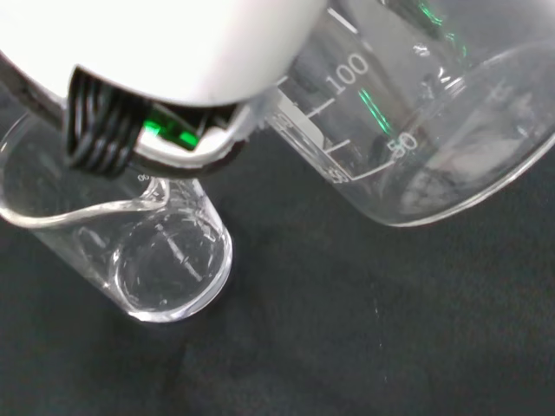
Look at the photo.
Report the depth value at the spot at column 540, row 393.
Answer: Approx. 20.9cm
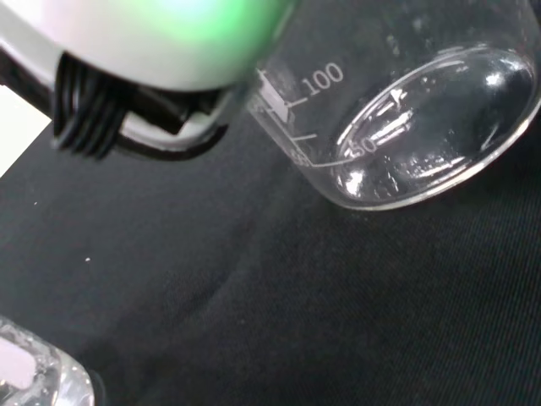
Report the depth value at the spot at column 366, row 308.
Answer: Approx. 10.8cm
